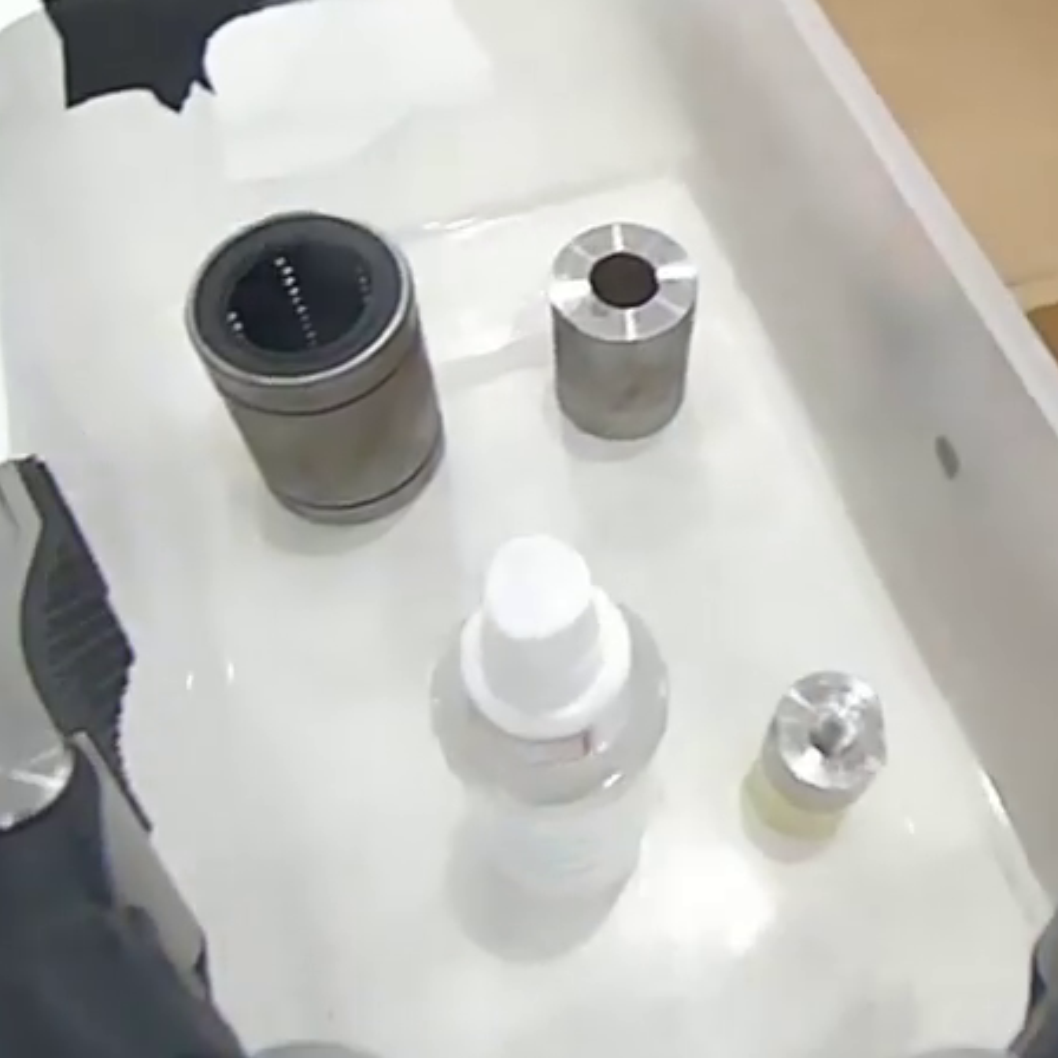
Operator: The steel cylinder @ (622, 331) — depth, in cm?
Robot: approx. 28.2 centimeters
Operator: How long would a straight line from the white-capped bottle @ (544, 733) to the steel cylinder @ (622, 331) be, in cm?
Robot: approx. 12.1 centimeters
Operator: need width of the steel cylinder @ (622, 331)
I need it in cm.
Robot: approx. 3.6 centimeters
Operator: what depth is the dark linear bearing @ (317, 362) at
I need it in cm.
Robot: approx. 25.0 centimeters
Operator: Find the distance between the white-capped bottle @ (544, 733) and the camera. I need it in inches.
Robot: approx. 7.3 inches
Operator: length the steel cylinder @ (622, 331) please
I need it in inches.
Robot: approx. 2.4 inches
